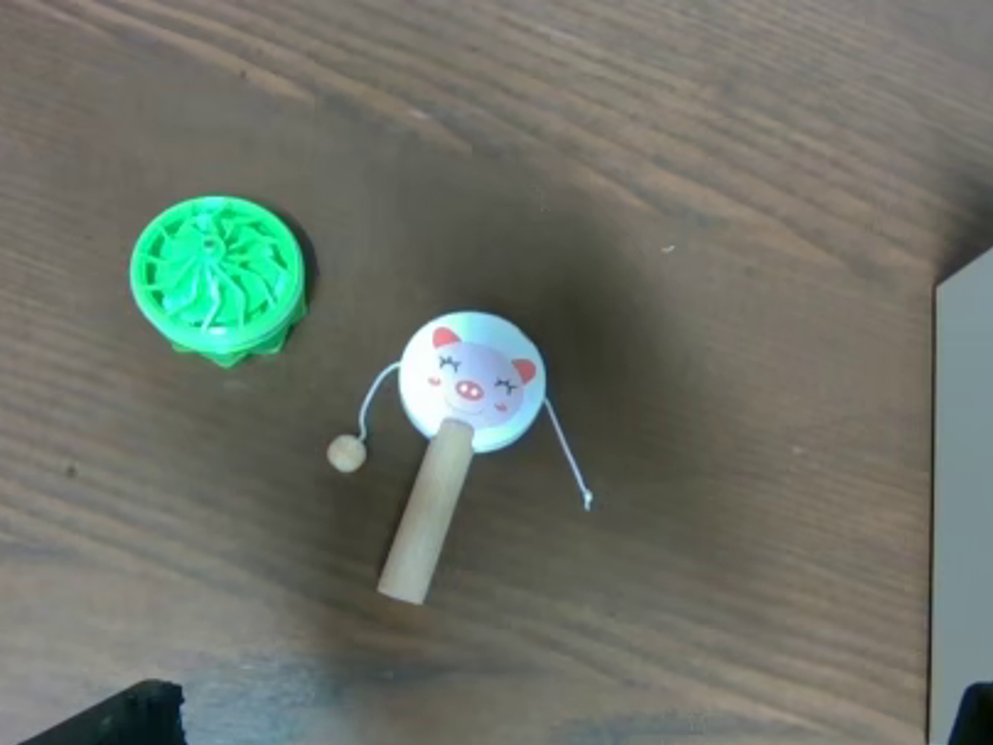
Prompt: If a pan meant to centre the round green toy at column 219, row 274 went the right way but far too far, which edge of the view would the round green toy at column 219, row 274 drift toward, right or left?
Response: right

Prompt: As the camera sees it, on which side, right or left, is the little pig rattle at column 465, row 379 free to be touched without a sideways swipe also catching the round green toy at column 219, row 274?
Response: right

